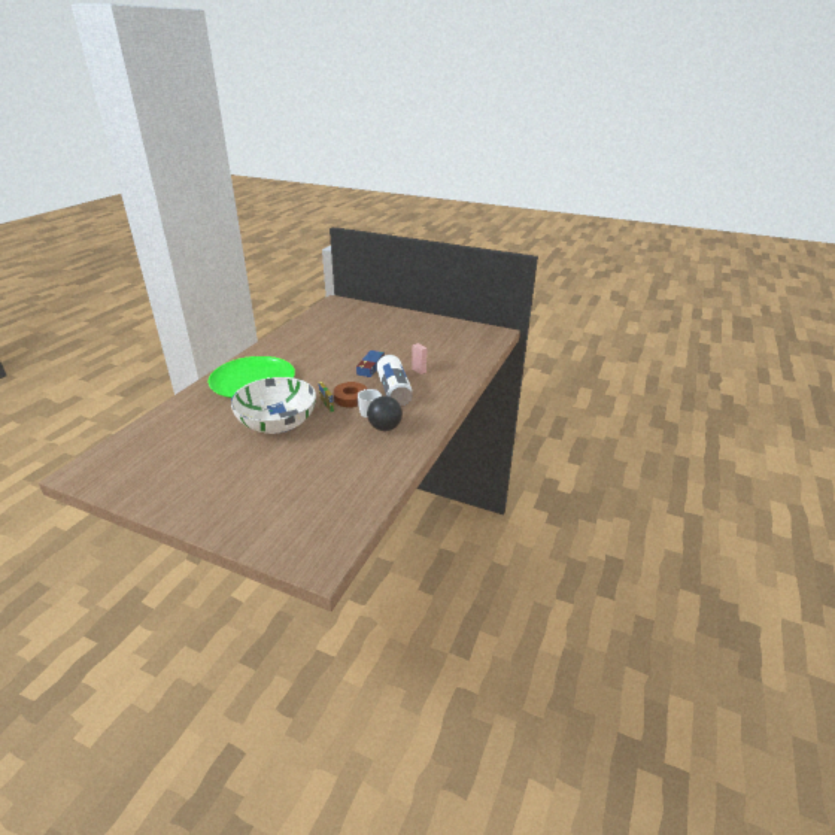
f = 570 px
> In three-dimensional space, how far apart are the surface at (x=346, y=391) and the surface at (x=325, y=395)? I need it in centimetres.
6.4
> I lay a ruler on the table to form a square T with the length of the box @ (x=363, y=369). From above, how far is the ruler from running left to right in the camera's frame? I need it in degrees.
18
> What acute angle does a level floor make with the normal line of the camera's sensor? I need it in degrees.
34
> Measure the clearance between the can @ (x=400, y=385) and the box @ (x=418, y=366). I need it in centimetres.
3.6
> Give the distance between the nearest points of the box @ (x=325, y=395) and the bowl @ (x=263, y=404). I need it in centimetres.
2.7
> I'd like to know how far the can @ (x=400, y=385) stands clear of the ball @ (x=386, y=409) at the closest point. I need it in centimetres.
3.5
